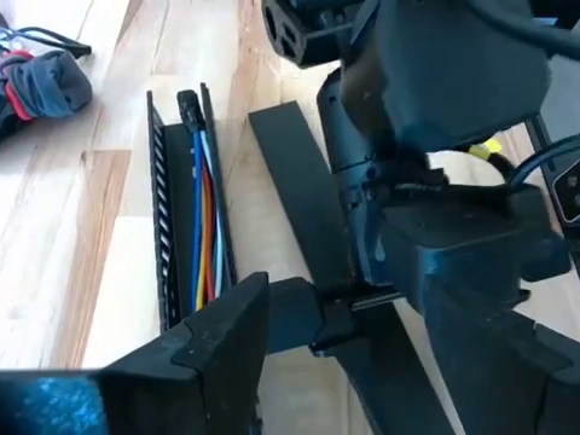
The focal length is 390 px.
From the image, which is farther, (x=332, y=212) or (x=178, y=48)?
(x=178, y=48)

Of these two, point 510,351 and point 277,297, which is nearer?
point 510,351

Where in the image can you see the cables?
(202, 207)

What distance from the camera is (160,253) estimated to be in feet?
0.98

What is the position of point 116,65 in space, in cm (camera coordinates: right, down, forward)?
(-18.5, -16.3, 42.9)

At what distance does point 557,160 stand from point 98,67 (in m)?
0.47

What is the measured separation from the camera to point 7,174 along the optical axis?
367 mm

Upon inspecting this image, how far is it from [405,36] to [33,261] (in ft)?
1.07

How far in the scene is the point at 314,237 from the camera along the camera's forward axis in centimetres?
32.0

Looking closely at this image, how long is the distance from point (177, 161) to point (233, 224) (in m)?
0.09

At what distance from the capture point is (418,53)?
5.52 inches

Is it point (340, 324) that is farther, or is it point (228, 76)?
point (228, 76)

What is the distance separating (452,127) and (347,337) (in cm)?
14.4

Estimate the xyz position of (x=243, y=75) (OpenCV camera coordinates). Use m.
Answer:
(-0.048, -0.150, 0.418)

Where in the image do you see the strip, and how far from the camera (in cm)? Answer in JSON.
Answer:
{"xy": [299, 178], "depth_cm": 34.7}

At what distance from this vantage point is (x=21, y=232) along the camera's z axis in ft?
1.11

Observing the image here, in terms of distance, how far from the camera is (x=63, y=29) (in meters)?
0.46

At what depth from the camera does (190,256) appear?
0.32m

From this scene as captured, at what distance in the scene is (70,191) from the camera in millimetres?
357
